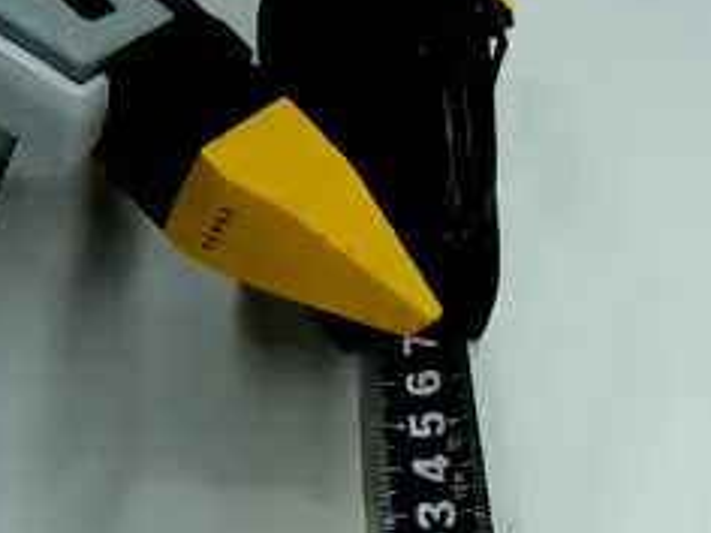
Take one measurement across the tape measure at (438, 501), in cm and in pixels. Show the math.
True size: about 2.1 cm
Endpoints: (376, 509), (486, 495)
Size in pixels = sqrt((486 - 376)^2 + (509 - 495)^2) = 111 px
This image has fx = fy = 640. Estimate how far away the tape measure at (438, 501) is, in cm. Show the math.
Depth = focal length * true size / size in pixels = 640 * 2.1 / 111 = 12.1 cm
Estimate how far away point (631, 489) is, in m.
0.135
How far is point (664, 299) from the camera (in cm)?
15.8
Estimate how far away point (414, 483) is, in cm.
11.7
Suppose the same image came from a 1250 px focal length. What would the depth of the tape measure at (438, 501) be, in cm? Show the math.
Depth = focal length * true size / size in pixels = 1250 * 2.1 / 111 = 23.6 cm
